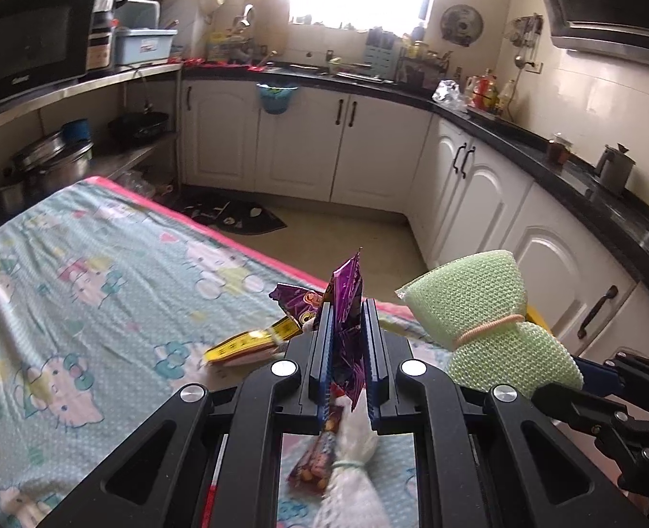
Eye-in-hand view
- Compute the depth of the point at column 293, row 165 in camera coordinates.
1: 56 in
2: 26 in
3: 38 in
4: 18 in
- 1
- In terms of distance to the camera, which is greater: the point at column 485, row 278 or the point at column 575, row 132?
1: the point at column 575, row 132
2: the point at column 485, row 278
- 1
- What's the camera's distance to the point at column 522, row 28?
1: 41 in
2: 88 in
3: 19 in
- 1
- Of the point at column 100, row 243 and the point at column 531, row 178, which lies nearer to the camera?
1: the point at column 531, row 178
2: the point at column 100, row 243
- 2
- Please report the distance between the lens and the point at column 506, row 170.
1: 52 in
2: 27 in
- 2
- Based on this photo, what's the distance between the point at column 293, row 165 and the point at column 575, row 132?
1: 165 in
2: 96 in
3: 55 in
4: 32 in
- 3
